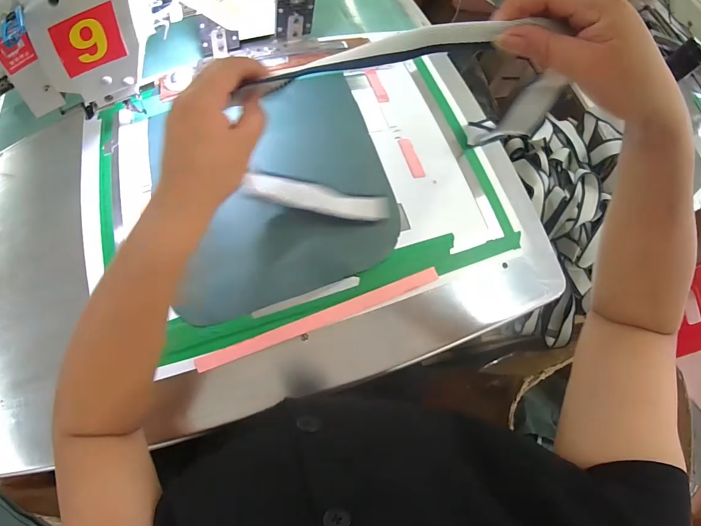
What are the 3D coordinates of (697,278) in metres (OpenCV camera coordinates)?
(1.189, 0.048, 0.885)

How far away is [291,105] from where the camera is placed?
440mm

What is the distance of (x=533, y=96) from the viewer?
0.29m

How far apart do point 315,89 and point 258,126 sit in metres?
0.26

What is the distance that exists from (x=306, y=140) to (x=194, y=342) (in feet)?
0.86

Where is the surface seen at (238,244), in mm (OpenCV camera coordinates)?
(-119, -20, 388)

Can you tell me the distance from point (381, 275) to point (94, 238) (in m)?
0.34

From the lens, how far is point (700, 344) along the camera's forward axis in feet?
3.41

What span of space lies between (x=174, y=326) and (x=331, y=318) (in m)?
0.17

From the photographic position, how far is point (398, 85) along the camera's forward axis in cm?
50.4

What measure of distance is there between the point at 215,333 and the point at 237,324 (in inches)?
1.02

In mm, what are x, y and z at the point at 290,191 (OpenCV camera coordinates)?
(-65, -78, 403)

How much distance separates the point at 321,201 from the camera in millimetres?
415

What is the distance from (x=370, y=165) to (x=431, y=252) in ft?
0.43

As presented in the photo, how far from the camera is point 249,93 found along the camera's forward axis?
242mm

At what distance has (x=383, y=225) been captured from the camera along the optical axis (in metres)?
0.43

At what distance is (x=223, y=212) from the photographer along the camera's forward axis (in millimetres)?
389

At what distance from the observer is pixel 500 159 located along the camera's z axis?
19.58 inches
